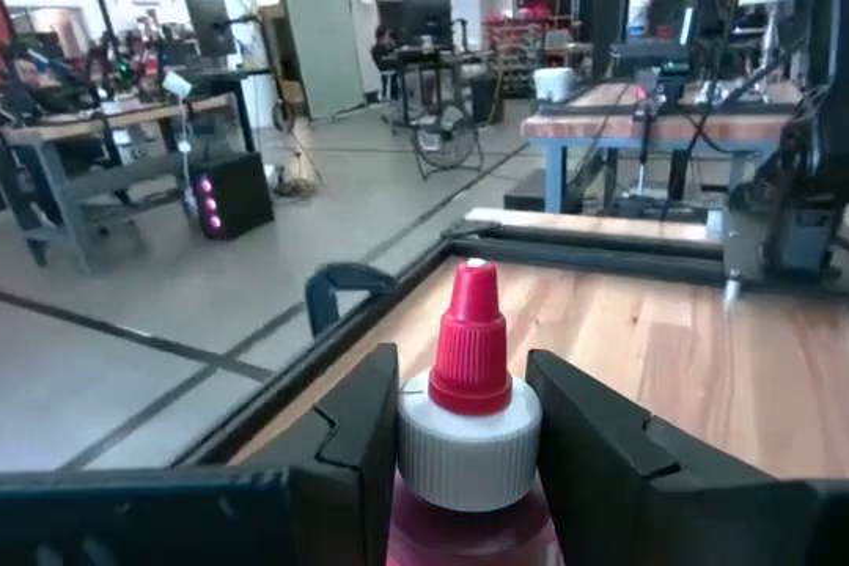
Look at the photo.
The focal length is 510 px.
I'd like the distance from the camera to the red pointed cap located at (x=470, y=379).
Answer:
Approximately 8.6 cm.
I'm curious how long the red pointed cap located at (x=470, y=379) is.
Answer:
I'd put the red pointed cap located at (x=470, y=379) at 2.6 cm.
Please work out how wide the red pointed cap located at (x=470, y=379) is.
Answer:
Around 1.1 cm across.
